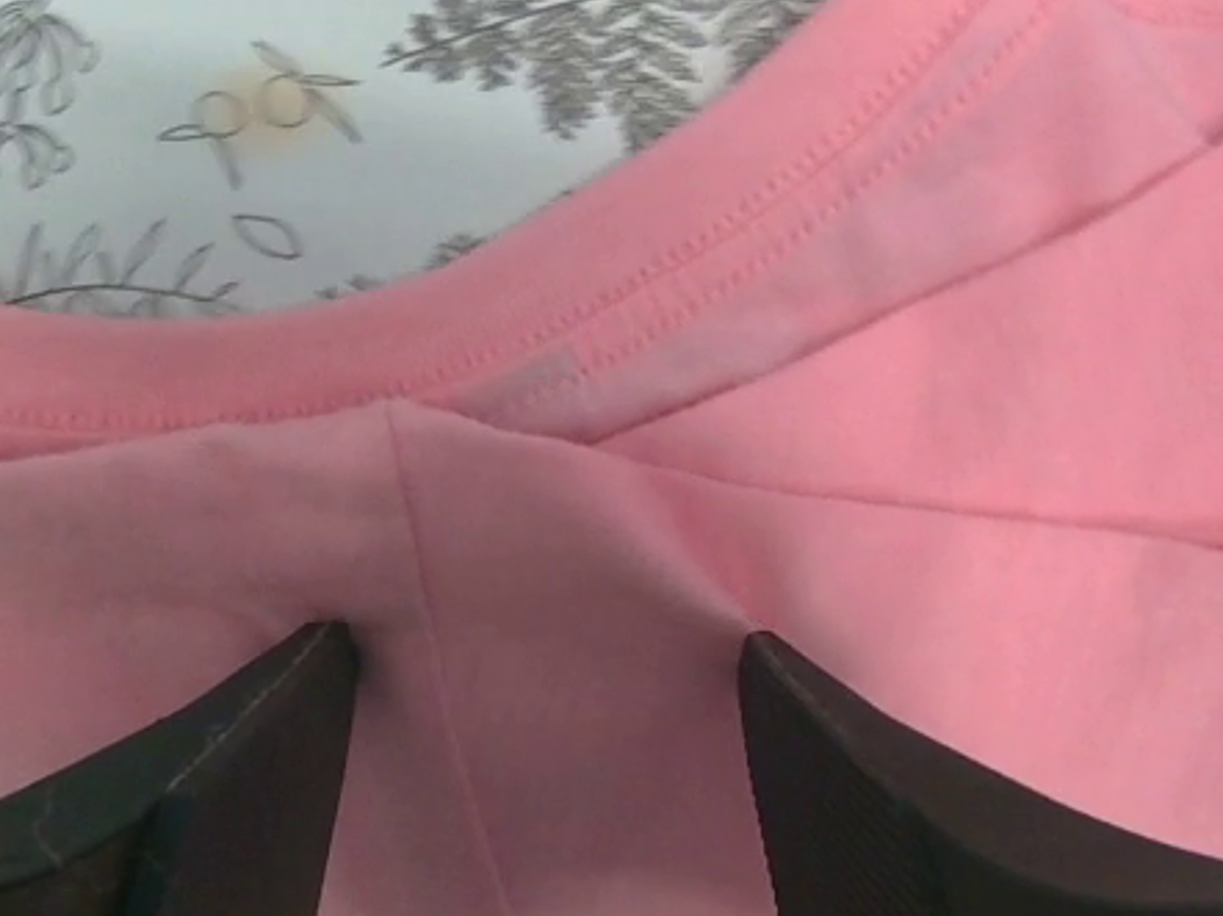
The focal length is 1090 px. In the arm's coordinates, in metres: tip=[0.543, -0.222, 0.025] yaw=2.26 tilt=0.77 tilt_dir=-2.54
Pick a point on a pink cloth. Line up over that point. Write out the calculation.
Pink cloth: pixel (1003, 361)
Where the gripper would land: (538, 653)
Gap right in the picture ≈ 0.063 m
Gap up in the picture ≈ 0.040 m
Picture right, in the arm's axes = (cos(yaw), sin(yaw)) = (cos(2.26), sin(2.26)) = (-0.636, 0.772)
Picture up, in the arm's axes = (-sin(yaw), cos(yaw)) = (-0.772, -0.636)
Move = gap right × picture right + gap up × picture up = 0.063 × (-0.636, 0.772) + 0.040 × (-0.772, -0.636) = (-0.071, 0.023) m
New position = tip + move = (0.543, -0.222) + (-0.071, 0.023) = (0.472, -0.199) m
Distance to move = √((-0.071)² + 0.023²) = 0.075 m
Lined up before moving (within 0.02 m)? 0.075 ≥ 0.02, so no
